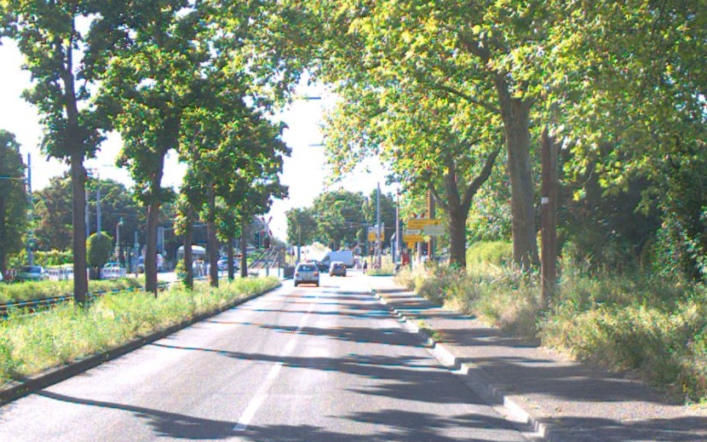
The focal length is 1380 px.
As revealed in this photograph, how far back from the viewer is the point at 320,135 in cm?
6156

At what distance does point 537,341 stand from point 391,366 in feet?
14.5

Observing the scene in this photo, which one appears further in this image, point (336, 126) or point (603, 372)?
point (336, 126)

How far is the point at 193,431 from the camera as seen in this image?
12.4 m

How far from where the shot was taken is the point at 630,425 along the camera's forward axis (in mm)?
11950

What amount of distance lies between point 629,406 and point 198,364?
829 cm

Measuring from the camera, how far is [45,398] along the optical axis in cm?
1544

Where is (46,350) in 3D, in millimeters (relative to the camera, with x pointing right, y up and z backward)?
(-4298, -1731, -19257)

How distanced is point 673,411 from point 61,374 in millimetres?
8607

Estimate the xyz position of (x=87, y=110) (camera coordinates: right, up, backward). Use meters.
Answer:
(-5.44, 2.16, -28.23)

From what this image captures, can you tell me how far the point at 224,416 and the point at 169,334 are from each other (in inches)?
608

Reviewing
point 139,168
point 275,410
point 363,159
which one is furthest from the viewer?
point 363,159

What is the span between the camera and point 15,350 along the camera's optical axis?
18.6m

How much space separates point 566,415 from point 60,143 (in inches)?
677

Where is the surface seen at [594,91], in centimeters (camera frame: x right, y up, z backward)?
(366, 187, -2092)

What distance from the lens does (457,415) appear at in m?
13.7

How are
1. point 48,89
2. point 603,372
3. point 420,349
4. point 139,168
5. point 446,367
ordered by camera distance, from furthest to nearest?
point 139,168 > point 48,89 > point 420,349 > point 446,367 > point 603,372

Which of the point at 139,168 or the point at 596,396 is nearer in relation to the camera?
the point at 596,396

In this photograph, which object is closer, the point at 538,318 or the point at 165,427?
the point at 165,427

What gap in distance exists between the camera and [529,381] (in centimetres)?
1634

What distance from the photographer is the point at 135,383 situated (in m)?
17.1

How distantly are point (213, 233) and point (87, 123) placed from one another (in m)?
30.5

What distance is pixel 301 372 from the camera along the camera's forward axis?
18.9 m
